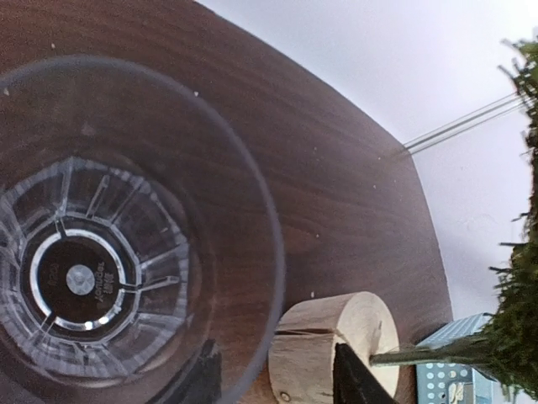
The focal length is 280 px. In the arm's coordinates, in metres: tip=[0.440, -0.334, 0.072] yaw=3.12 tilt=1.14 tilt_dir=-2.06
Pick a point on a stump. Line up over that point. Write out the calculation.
Stump: pixel (357, 320)
Spot straight below the gripper: (193, 353)
Gap right in the picture ≈ 0.083 m
Gap up in the picture ≈ 0.022 m
Picture right, in the arm's axes = (cos(yaw), sin(yaw)) = (cos(3.12), sin(3.12)) = (-1.000, 0.022)
Picture up, in the arm's axes = (-sin(yaw), cos(yaw)) = (-0.022, -1.000)
Move = gap right × picture right + gap up × picture up = 0.083 × (-1.000, 0.022) + 0.022 × (-0.022, -1.000) = (-0.083, -0.020) m
Target = tip + move = (0.440, -0.334) + (-0.083, -0.020) = (0.357, -0.354) m
Distance to move = √((-0.083)² + (-0.020)²) = 0.085 m
Lined up before the move (within 0.02 m)? 0.085 ≥ 0.02, so no
